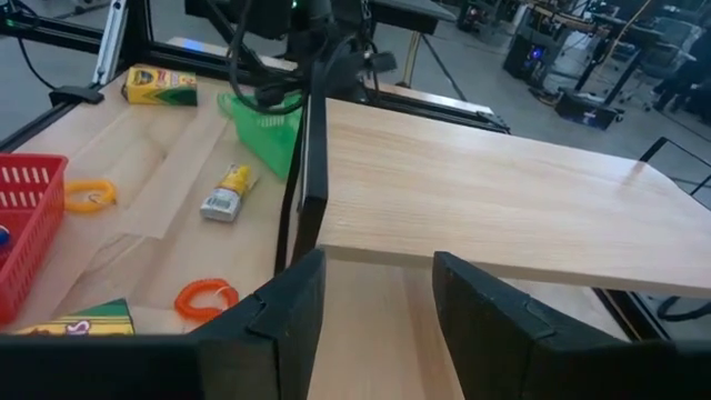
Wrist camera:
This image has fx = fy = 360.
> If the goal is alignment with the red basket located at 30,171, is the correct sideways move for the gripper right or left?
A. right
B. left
B
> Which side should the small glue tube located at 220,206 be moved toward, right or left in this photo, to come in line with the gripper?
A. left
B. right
B
